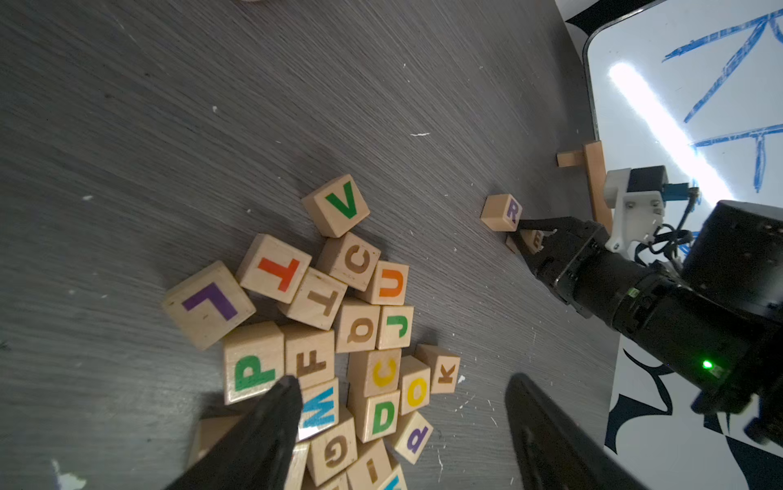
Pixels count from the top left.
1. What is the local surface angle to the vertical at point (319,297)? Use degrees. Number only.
89
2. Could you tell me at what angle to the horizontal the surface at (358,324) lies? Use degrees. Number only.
1
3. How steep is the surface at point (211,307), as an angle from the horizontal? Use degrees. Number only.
1
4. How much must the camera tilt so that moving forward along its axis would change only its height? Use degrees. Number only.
36
